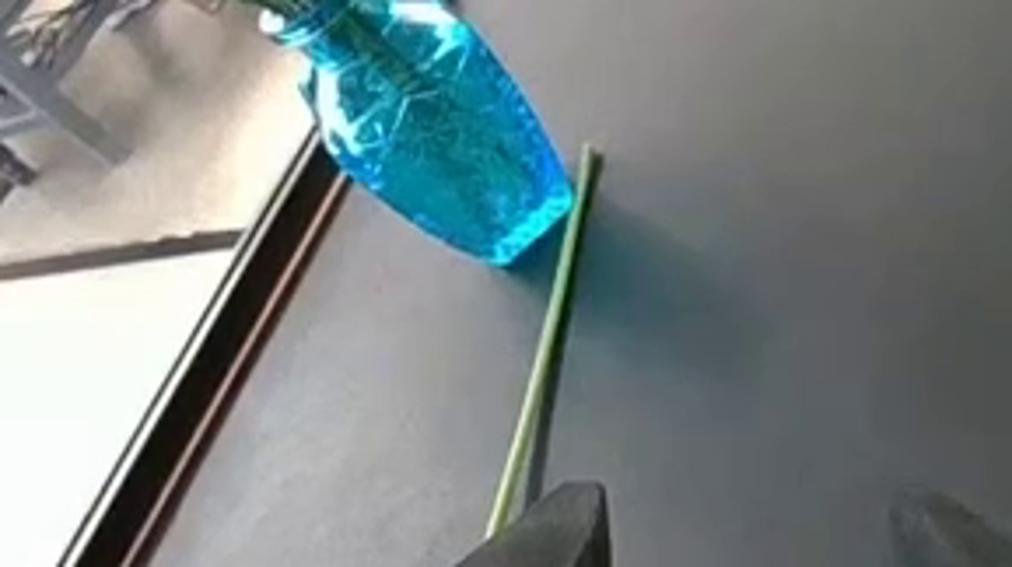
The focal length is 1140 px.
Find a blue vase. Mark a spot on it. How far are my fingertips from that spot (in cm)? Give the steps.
Where the fingertips would meet: at (760, 544), depth ≈ 11.0 cm
Blue vase: at (425, 120), depth ≈ 40.2 cm
Ahead = object depth − fingertip depth = 40.2 − 11.0 = 29.2 cm
Right of the fingertips ≈ -9.2 cm
Down from the fingertips ≈ -9.9 cm
Straight-line distance = √(ahead² + right² + down²) = √(29.2² + (-9.2)² + (-9.9)²) = 32.2 cm
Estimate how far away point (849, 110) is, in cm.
39.9
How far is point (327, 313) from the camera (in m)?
0.511
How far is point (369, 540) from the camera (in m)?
0.403
